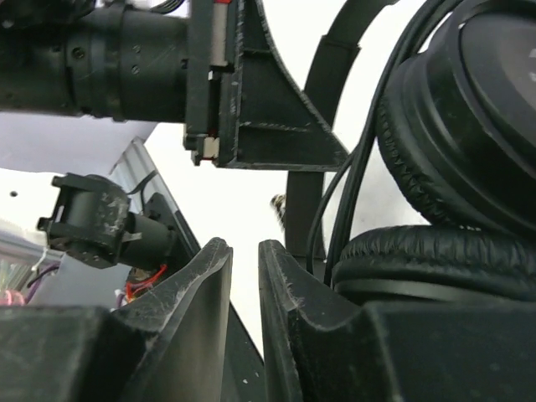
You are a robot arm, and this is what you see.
gripper has to go right for the black headphones at (492,113)? True or false?
Answer:
True.
